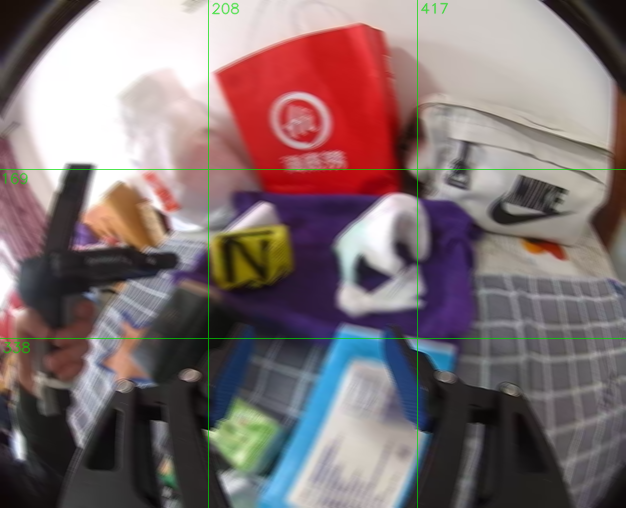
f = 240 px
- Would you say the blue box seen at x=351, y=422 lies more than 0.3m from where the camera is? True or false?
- False
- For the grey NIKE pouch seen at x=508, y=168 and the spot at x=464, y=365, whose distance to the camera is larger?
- The grey NIKE pouch seen at x=508, y=168
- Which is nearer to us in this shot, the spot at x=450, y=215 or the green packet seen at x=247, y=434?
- The green packet seen at x=247, y=434
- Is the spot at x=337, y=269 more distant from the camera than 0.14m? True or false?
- True
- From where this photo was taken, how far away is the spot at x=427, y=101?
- 0.232m
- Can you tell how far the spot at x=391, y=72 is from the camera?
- 0.258m
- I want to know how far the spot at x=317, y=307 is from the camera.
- 0.261m
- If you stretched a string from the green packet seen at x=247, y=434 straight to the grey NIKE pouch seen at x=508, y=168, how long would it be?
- 0.394m
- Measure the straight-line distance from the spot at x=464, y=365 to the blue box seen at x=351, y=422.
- 0.125m
